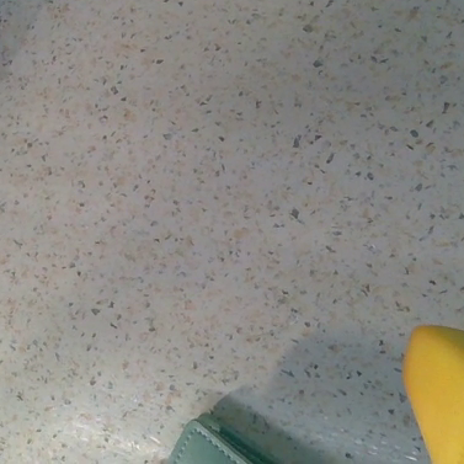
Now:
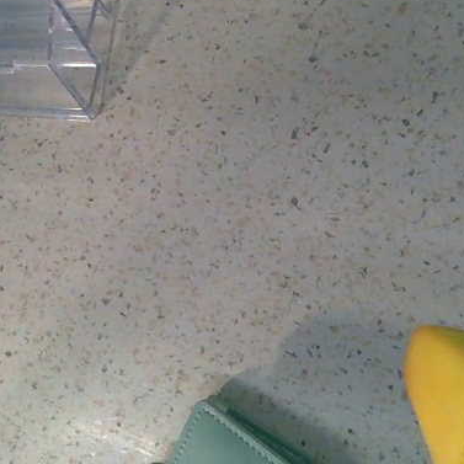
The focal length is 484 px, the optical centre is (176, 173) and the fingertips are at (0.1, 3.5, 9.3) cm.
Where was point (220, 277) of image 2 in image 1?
[215, 290]
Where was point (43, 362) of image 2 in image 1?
[29, 372]
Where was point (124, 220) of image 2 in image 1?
[116, 228]
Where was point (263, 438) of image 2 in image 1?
[256, 460]
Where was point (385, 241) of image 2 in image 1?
[390, 258]
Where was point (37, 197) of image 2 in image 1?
[26, 200]
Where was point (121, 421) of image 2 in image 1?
[109, 436]
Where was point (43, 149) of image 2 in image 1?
[33, 150]
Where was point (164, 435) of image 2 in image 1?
[153, 452]
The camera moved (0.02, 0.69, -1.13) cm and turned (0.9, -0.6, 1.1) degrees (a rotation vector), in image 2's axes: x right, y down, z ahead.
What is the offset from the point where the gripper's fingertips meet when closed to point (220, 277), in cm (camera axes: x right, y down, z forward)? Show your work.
Same point in image 1: (215, 290)
Lens distortion: small
With the camera's turn undone = (215, 290) rotated by (-0.9, 0.6, -1.1) degrees = (223, 297)
Parallax in y = 297 - 277 = 20 px
Pixels from centre = 297 - 173 = 124 px
Depth = (focal length × move down - pixels from centre × move ahead) / parallax = (484 × 0.69 - 124 × (-1.13)) / 20 = (333.96 - (-140.12)) / 20 = 474.08 / 20 = 23.7 cm
Right of the camera = (x - centre x) × depth / focal length = (220 - 176) × 23.7 / 484 = 2.2 cm
Down from the camera = (y - centre y) × depth / focal length = (277 - 173) × 23.7 / 484 = 5.1 cm
From the fingertips = (right, down, depth) - fingertips = (2.2, 5.1, 23.7) - (0.1, 3.5, 9.3) = (2.1, 1.6, 14.4) cm
Is that point where the fingertips would close? no
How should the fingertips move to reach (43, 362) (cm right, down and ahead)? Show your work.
Same point in image 1: (29, 372)
Lens distortion: small
With the camera's turn undone = (29, 372) rotated by (-0.9, 0.6, -1.1) degrees = (37, 383)
Parallax in y = 383 - 362 = 21 px
Pixels from centre = 383 - 173 = 210 px
Depth = (focal length × move down - pixels from centre × move ahead) / parallax = (484 × 0.69 - 210 × (-1.13)) / 21 = (333.96 - (-237.3)) / 21 = 571.26 / 21 = 27.2 cm
Right of the camera = (x - centre x) × depth / focal length = (43 - 176) × 27.2 / 484 = -7.5 cm
Down from the camera = (y - centre y) × depth / focal length = (362 - 173) × 27.2 / 484 = 10.6 cm
From the fingertips = (right, down, depth) - fingertips = (-7.5, 10.6, 27.2) - (0.1, 3.5, 9.3) = (-7.6, 7.1, 17.9) cm
Is that point where the fingertips would close? no
